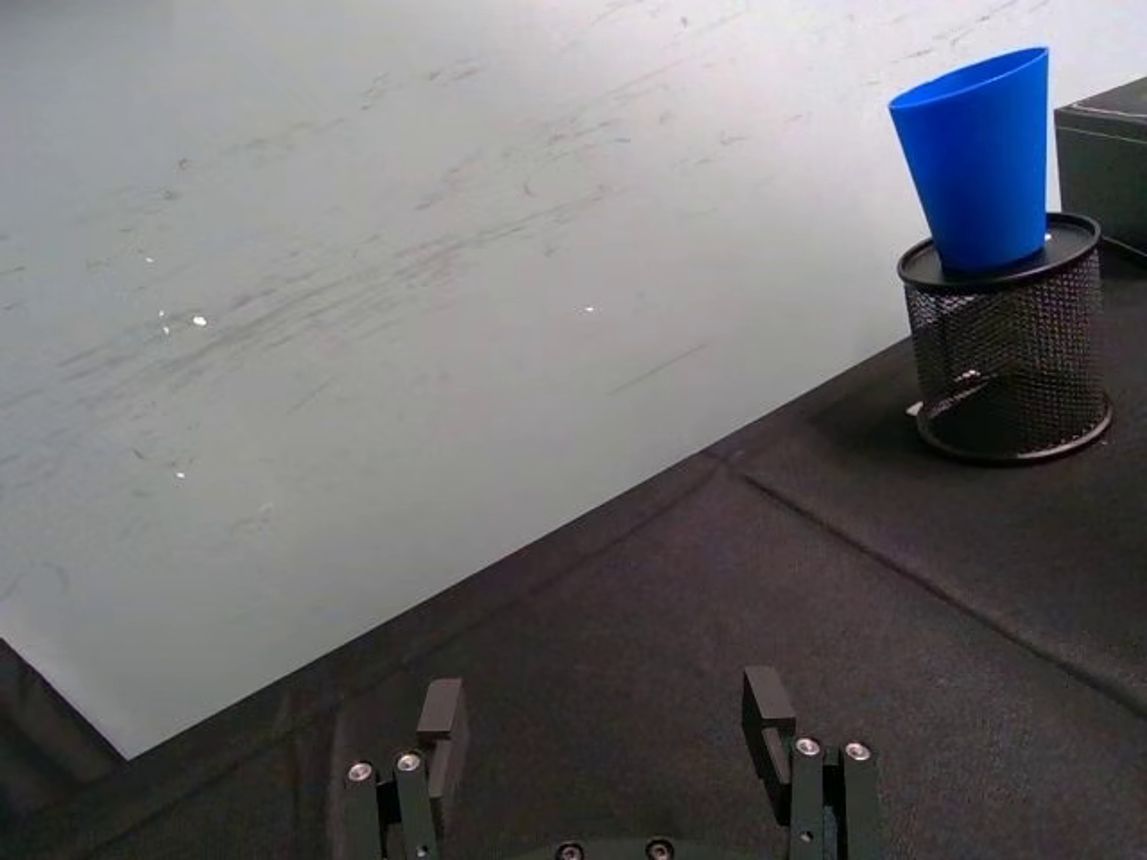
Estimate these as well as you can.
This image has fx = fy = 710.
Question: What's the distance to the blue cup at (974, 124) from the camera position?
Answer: Approximately 290 mm

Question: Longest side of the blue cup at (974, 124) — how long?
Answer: Approximately 95 mm

